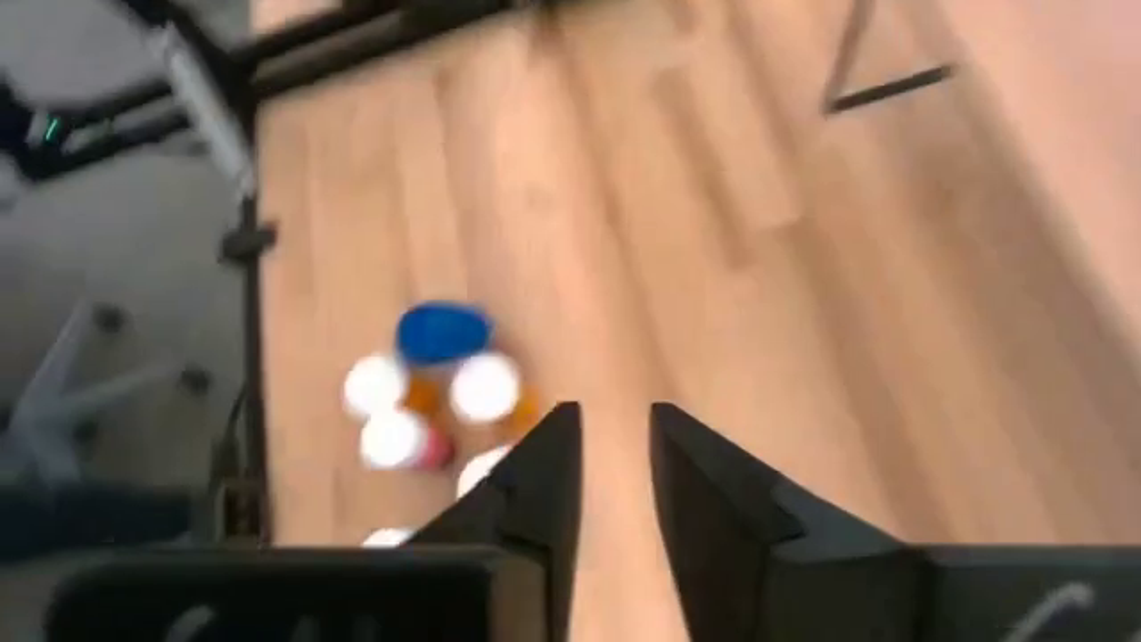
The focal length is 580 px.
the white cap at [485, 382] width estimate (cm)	4.8
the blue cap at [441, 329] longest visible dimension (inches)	2.5
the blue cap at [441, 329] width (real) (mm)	41
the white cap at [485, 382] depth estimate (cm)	38.7
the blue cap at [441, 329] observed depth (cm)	38.6
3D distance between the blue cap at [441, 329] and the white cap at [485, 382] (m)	0.046
